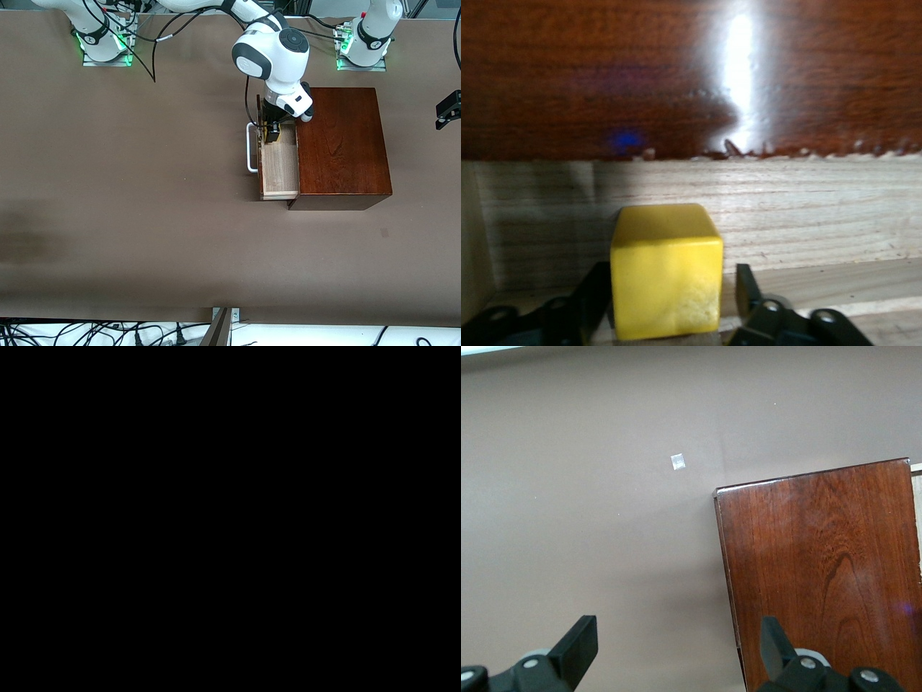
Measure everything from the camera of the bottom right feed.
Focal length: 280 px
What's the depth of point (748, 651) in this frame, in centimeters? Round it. Somewhere near 38 centimeters.
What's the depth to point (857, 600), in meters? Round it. 0.38 meters from the camera.
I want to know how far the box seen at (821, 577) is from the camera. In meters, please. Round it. 0.37 meters from the camera.
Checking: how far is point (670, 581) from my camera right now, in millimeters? It's roughly 592 millimeters from the lens.
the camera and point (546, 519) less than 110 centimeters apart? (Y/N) Y.
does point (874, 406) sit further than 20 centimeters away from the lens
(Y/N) Y.
